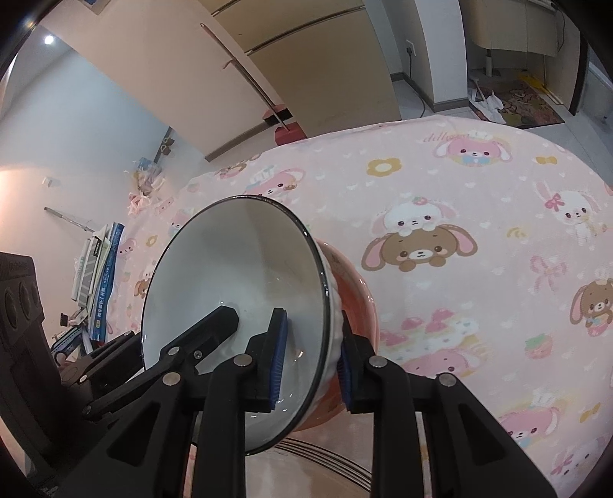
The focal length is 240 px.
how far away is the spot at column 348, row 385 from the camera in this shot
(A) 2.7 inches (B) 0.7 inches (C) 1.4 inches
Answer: A
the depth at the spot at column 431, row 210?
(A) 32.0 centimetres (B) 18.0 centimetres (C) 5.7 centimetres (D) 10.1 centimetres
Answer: B
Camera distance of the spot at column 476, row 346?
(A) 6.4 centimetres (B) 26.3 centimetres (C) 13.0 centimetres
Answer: C
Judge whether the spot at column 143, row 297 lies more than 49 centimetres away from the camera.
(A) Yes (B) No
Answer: B
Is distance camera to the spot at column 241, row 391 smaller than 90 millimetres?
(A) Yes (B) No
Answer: A
